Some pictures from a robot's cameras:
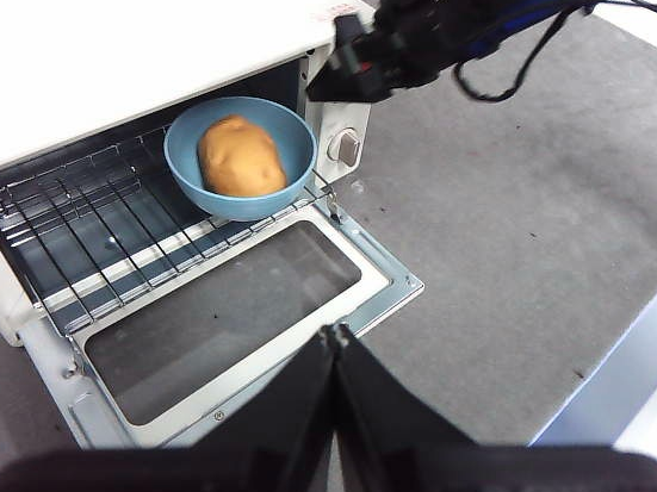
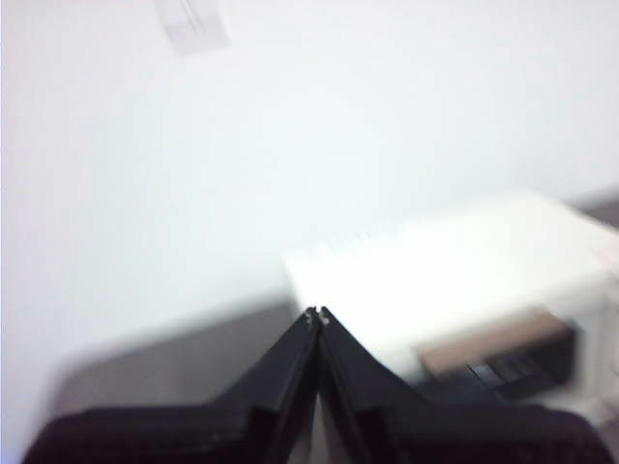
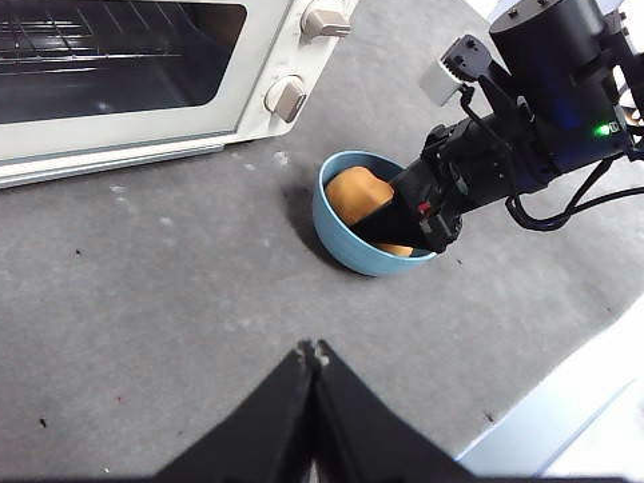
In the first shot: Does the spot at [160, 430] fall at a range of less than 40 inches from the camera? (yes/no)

yes

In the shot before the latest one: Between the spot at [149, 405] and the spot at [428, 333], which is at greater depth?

the spot at [149, 405]

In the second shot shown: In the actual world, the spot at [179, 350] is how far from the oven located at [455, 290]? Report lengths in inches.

~20.7 inches

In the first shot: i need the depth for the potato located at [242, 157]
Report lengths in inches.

~17.4 inches

